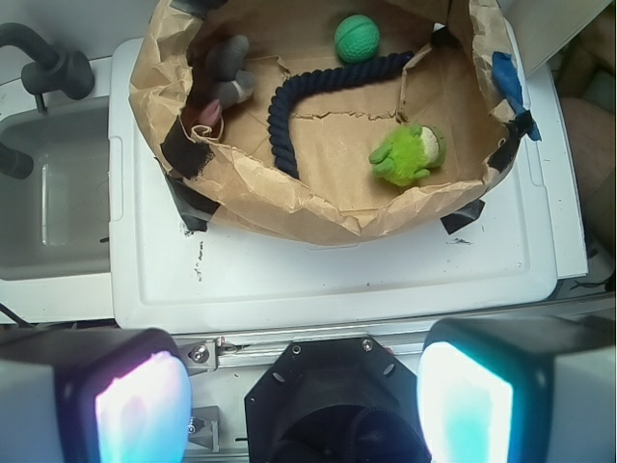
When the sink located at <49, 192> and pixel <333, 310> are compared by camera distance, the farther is the sink located at <49, 192>.
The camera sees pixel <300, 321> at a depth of 28.0 centimeters.
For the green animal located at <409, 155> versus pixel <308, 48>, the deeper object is pixel <308, 48>.
